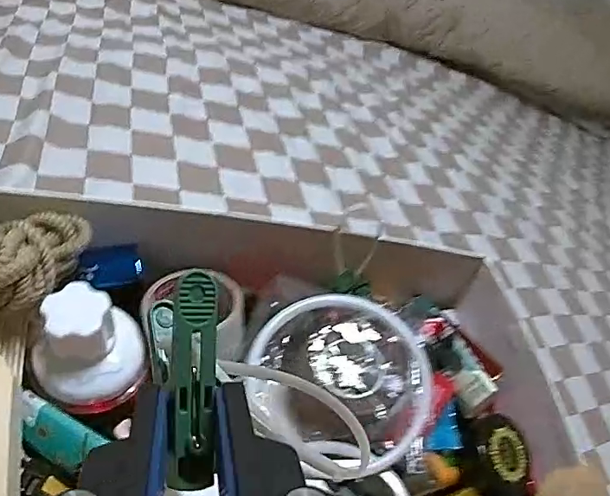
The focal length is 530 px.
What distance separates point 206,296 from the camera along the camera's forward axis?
0.127m

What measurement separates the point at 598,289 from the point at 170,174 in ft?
1.815

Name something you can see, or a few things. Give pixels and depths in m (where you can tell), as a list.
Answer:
- white-capped bottle (89, 349): 0.193 m
- green clothes peg (193, 364): 0.122 m
- rope coil (20, 256)
- clear plastic lid (339, 364)

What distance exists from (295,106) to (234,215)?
0.384 metres

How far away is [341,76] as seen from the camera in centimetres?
73.7

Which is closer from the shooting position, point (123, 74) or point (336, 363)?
point (336, 363)

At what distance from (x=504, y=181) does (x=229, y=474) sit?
0.713 meters

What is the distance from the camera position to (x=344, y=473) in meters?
0.201

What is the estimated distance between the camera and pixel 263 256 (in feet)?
0.929

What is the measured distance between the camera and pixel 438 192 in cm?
61.2

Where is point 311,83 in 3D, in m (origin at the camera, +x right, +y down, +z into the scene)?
(0.015, -0.217, 0.685)

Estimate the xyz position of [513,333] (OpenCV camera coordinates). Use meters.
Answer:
(0.130, 0.050, 0.308)

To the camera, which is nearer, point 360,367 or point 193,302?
point 193,302

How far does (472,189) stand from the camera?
66.0 cm

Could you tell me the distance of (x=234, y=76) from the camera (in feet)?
2.014

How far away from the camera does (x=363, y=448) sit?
0.210 m

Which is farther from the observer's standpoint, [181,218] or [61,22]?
[61,22]

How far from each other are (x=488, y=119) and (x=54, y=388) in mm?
854
